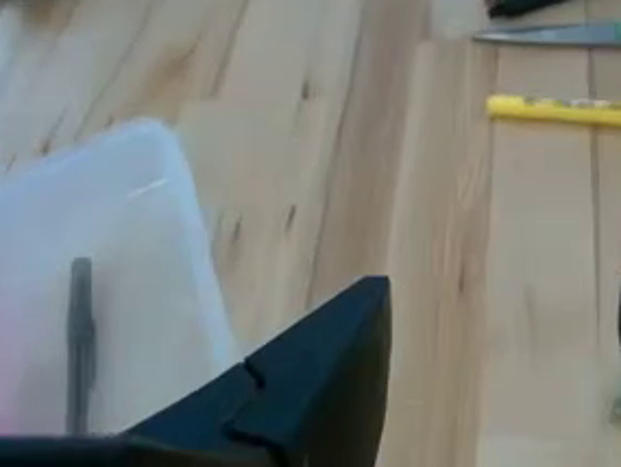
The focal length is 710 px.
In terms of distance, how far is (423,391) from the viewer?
0.882ft

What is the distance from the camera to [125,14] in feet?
1.562

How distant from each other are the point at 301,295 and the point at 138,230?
3.82 inches

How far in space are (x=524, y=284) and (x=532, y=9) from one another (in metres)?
0.158

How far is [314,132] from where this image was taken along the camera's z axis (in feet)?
1.180

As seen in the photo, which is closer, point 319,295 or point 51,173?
point 319,295

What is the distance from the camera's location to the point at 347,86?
1.207 ft

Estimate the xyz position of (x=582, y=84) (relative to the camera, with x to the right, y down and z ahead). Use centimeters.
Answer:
(12.7, -7.0, 31.2)

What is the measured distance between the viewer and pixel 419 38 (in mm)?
367

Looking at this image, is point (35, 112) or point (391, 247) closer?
point (391, 247)

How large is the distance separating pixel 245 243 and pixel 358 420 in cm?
25.6

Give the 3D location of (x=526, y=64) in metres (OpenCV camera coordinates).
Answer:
(0.106, -0.083, 0.331)

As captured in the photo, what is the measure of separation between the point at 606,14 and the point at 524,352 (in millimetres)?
183

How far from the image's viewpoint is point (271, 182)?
352 millimetres

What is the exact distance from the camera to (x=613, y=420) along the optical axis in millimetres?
235

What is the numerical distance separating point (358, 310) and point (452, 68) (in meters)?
0.280

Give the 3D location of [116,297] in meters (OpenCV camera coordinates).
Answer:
(-0.086, 0.029, 0.346)

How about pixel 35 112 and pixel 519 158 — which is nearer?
pixel 519 158

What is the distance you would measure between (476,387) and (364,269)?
72 millimetres

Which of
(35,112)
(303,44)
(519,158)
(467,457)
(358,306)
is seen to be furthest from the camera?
(35,112)

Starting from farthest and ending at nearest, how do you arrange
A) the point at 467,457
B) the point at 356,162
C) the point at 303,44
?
1. the point at 303,44
2. the point at 356,162
3. the point at 467,457

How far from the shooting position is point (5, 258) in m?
0.375

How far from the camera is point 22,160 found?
431 millimetres
